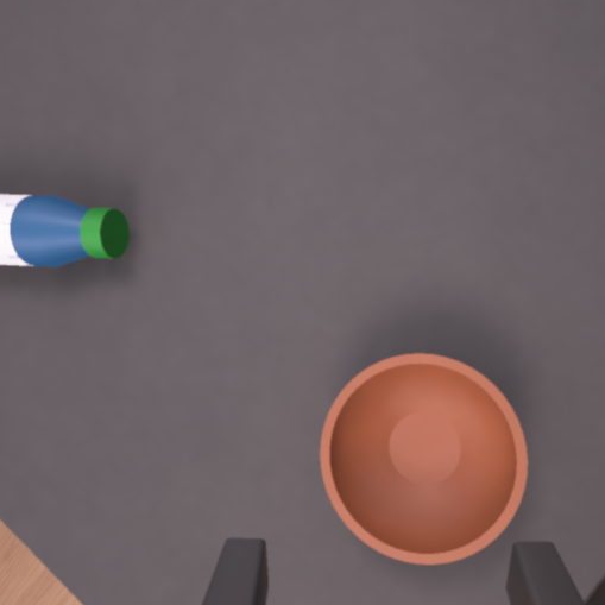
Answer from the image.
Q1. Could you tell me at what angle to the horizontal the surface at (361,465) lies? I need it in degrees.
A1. 42

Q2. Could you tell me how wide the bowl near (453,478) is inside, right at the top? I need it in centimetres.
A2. 9.2

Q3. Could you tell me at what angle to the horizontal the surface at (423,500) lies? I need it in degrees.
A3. 35

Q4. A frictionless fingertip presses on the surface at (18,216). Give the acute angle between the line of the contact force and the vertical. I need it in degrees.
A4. 10

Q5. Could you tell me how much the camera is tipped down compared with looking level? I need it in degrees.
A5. 73

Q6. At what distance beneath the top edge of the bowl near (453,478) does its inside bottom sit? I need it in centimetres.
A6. 3.1

